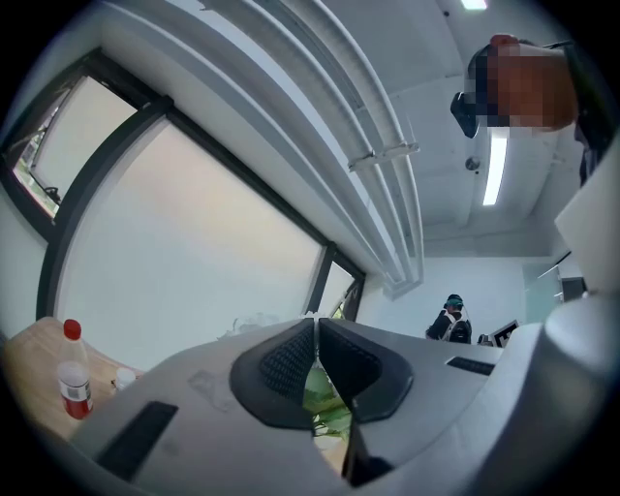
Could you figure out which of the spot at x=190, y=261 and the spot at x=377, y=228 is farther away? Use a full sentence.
Of the pair the spot at x=190, y=261 and the spot at x=377, y=228, the one farther out is the spot at x=377, y=228.
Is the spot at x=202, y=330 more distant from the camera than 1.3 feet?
Yep.
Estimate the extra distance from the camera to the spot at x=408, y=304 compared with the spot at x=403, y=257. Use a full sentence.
Relative to the camera, the spot at x=408, y=304 is deeper than the spot at x=403, y=257 by 1.7 feet.
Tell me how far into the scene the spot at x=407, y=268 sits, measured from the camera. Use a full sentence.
In camera coordinates, the spot at x=407, y=268 has a depth of 6.0 feet.
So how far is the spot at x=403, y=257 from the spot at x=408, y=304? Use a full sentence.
The spot at x=403, y=257 and the spot at x=408, y=304 are 3.7 feet apart.
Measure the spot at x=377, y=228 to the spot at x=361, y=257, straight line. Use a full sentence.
The spot at x=377, y=228 and the spot at x=361, y=257 are 1.2 feet apart.
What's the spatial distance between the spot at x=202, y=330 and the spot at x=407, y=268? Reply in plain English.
Straight-line distance, the spot at x=202, y=330 to the spot at x=407, y=268: 7.5 feet.
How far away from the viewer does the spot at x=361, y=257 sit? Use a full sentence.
From where the picture was taken, the spot at x=361, y=257 is about 4.9 feet away.
